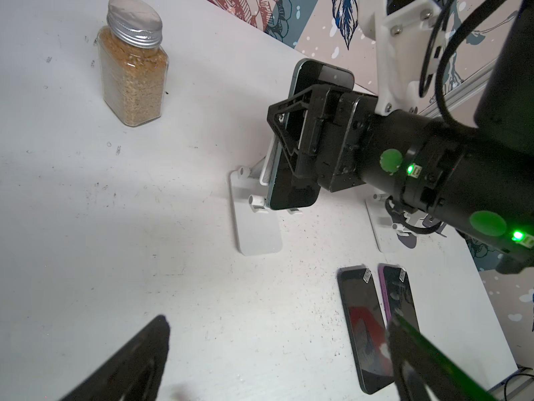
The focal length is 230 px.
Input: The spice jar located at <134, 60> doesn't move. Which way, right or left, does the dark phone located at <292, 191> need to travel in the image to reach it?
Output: left
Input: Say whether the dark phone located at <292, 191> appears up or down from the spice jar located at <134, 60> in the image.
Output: down
